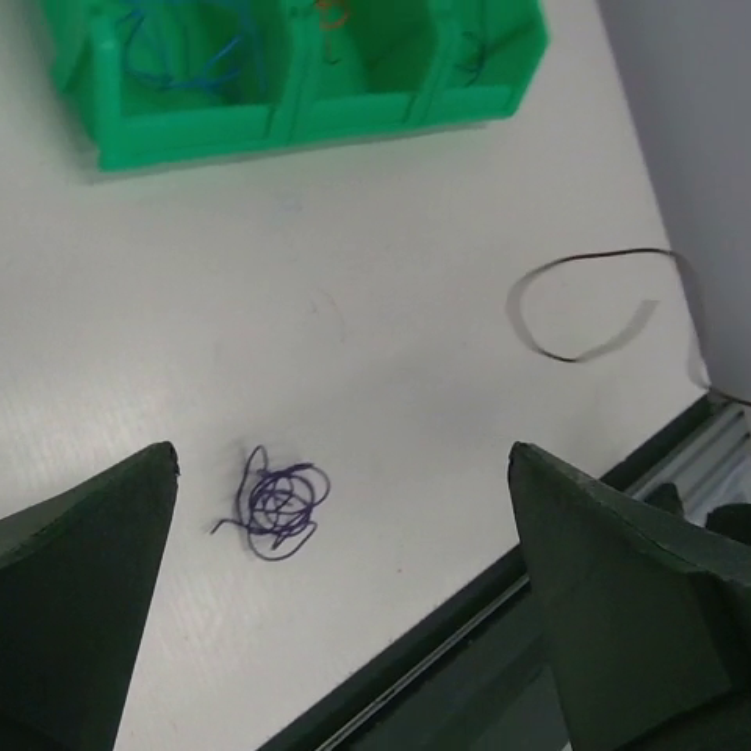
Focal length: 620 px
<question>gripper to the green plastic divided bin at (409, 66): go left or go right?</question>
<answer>right</answer>
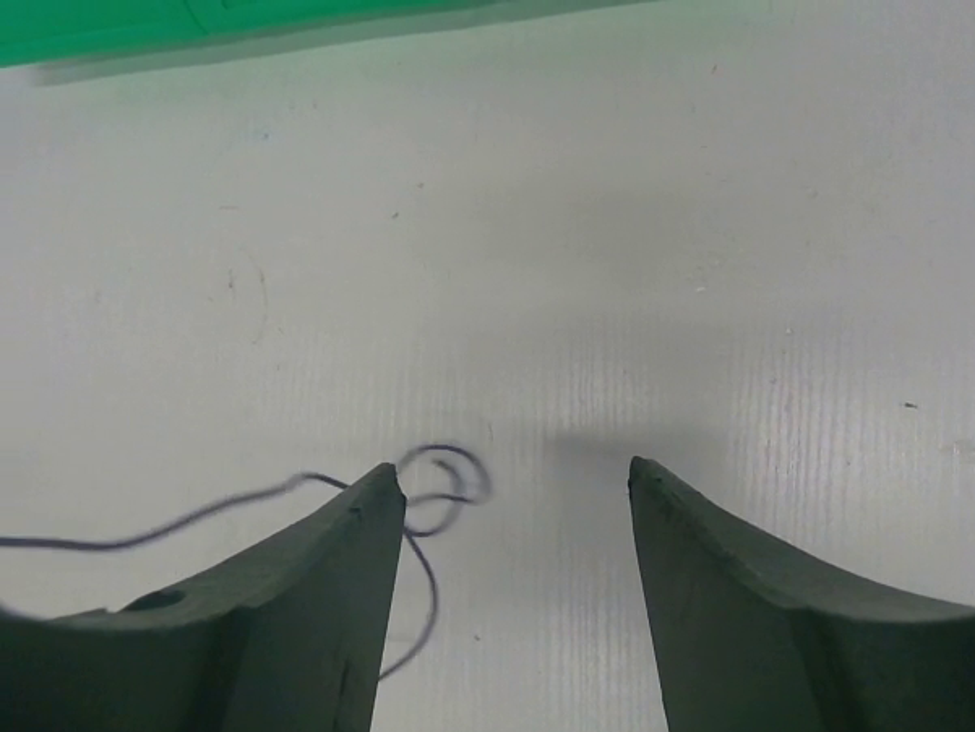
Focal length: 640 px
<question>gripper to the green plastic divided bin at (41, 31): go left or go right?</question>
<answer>left</answer>
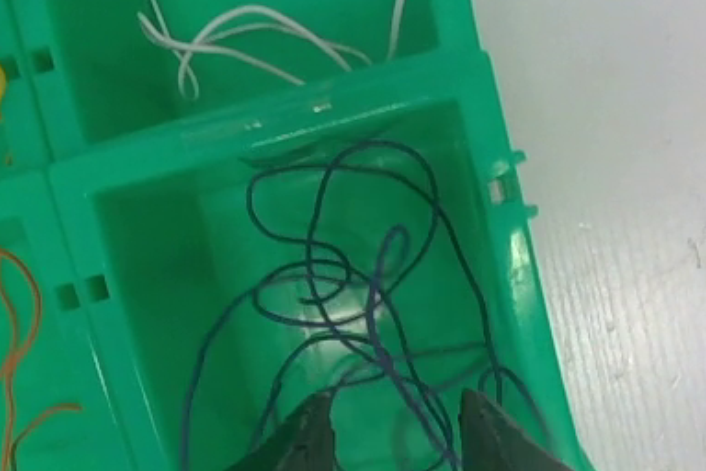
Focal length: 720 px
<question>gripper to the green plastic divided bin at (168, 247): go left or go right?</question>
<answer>left</answer>
